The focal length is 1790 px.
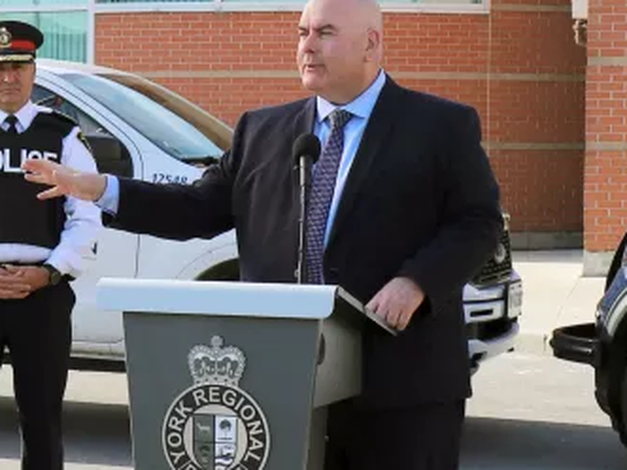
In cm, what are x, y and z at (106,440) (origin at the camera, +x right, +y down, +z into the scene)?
(-101, 101, 875)

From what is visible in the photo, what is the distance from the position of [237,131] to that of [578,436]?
5235 millimetres

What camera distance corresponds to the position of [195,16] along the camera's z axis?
19168 mm

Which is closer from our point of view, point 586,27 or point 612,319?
point 612,319

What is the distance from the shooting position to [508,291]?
8648 millimetres

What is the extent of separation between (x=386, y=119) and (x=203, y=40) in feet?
50.1

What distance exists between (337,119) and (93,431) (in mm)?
5209

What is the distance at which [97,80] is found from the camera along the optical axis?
903 centimetres

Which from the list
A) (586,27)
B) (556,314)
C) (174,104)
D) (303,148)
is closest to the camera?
(303,148)

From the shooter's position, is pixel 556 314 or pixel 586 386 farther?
pixel 556 314

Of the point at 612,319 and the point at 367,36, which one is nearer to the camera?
the point at 367,36

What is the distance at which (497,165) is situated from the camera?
63.8ft

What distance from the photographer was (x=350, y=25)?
12.8ft

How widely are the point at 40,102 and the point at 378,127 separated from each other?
498 cm

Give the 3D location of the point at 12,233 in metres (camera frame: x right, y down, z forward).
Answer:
(-1.05, -0.01, 6.22)

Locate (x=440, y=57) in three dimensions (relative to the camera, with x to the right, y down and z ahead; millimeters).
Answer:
(1352, -1888, 19194)

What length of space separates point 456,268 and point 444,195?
221 mm

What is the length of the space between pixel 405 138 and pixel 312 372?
0.75 metres

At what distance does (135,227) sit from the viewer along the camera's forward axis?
4197 millimetres

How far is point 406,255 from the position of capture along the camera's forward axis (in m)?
4.03

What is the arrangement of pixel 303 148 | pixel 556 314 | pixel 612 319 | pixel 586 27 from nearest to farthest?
pixel 303 148, pixel 612 319, pixel 556 314, pixel 586 27

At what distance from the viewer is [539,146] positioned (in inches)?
771

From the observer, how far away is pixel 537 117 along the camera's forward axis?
19.6 m
